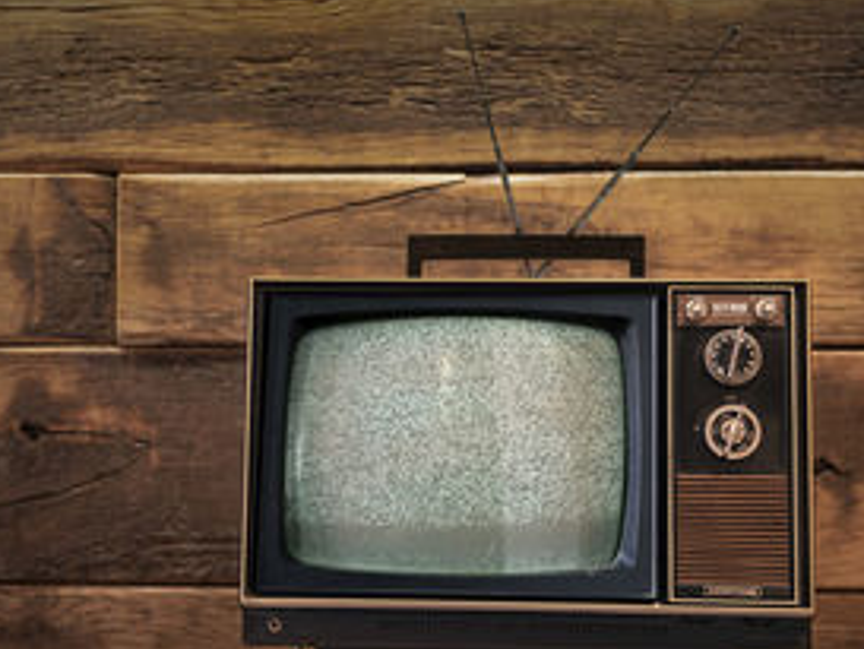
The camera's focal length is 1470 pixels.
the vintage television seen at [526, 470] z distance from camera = 41.2 in
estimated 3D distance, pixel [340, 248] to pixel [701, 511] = 23.1 in
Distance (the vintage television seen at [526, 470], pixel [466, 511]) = 2.0 in
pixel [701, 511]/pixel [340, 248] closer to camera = Pixel [701, 511]
